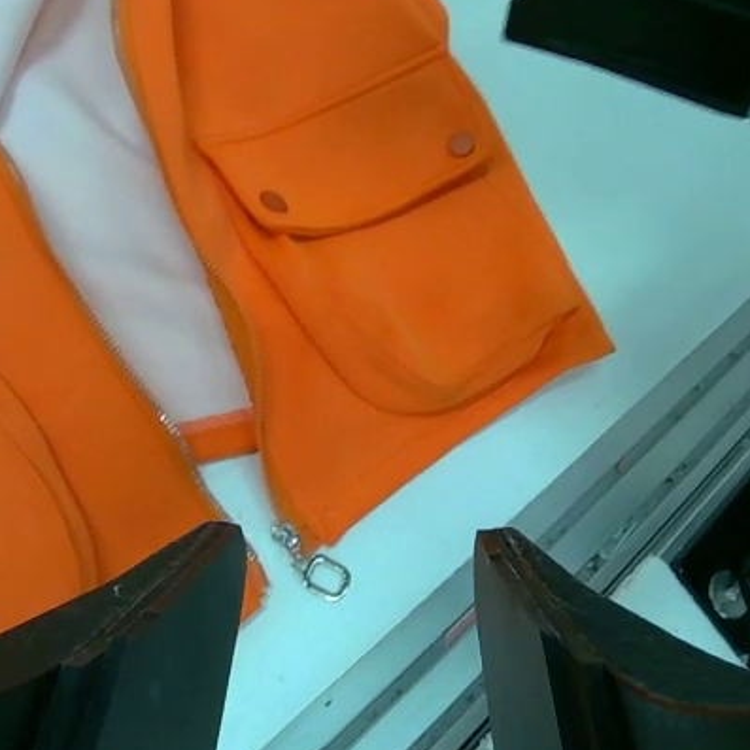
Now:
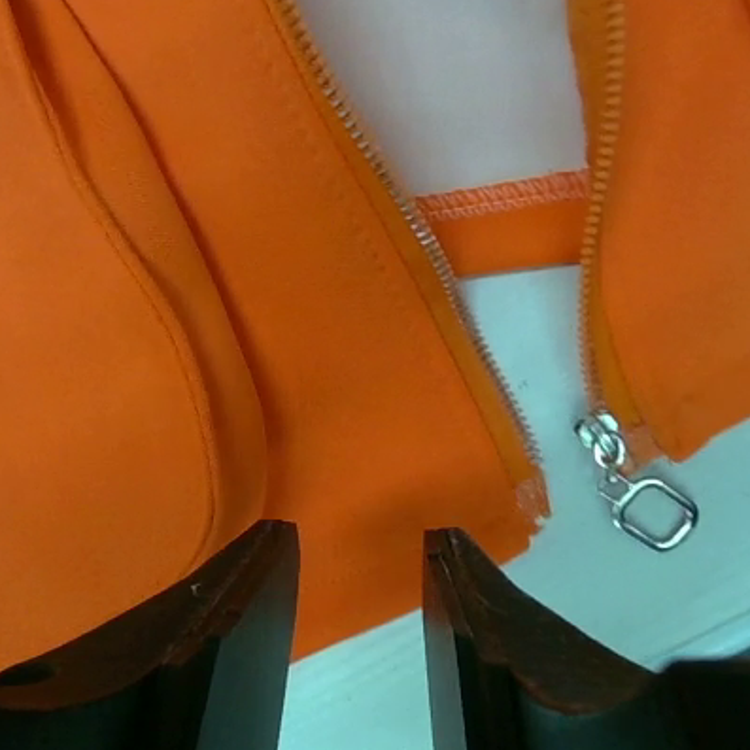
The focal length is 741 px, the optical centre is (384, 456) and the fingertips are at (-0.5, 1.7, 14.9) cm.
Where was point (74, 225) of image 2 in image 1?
out of view
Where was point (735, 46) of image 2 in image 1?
[307, 350]
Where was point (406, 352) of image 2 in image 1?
[172, 500]
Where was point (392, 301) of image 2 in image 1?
[161, 472]
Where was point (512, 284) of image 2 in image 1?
[225, 466]
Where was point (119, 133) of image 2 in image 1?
[5, 396]
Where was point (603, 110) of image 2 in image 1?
[254, 377]
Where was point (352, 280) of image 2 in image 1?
[139, 462]
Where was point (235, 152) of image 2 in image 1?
[71, 402]
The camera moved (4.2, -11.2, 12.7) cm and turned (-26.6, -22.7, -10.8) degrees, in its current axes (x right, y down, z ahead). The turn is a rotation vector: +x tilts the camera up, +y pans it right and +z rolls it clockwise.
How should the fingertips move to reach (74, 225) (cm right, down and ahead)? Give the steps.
Match in image 1: out of view, so can't triangulate
Estimated depth: about 15.8 cm
Right of the camera = (x - centre x) * depth / focal length = (74 - 384) * 15.8 / 741 = -6.6 cm
Down from the camera = (y - centre y) * depth / focal length = (225 - 456) * 15.8 / 741 = -4.9 cm
Offset = (right, down, depth) - fingertips = (-6.6, -4.9, 15.8) - (-0.5, 1.7, 14.9) = (-6.1, -6.6, 0.9) cm
If I closed now, would that point be between the fingertips? no
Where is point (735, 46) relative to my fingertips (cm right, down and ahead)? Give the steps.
Match in image 1: (307, 350)
Lens distortion: small
With the camera's turn undone = (307, 350) rotated by (26.6, 22.7, 10.8) degrees = (695, -62)
Parallax in y = -62 - 46 = -108 px
Pixels from centre = -62 - 456 = -518 px
Depth = (focal length * move down - pixels from centre * move ahead) / parallax = (741 * (-11.2) - (-518) * 12.7) / (-108) = (-8299.2 - (-6578.6)) / (-108) = -1720.6 / (-108) = 15.9 cm
Right of the camera: about 7.7 cm
Down from the camera: about -8.9 cm
Offset = (right, down, depth) - fingertips = (7.7, -8.9, 15.9) - (-0.5, 1.7, 14.9) = (8.2, -10.6, 1.0) cm
If I closed now, would that point be between the fingertips? no
